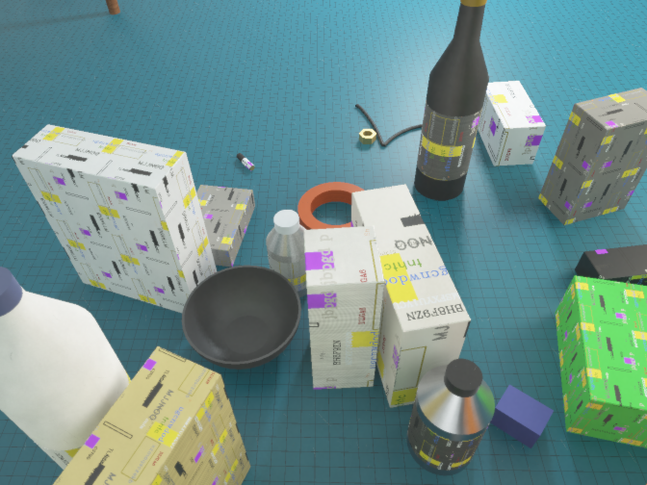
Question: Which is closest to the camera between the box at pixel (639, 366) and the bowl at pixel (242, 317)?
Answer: box

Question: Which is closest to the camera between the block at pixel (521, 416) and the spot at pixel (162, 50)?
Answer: block at pixel (521, 416)

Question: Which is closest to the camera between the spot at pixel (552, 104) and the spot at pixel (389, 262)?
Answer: spot at pixel (389, 262)

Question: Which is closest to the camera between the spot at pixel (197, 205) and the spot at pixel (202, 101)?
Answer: spot at pixel (197, 205)

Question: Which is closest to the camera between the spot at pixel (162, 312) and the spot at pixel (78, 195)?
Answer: spot at pixel (78, 195)

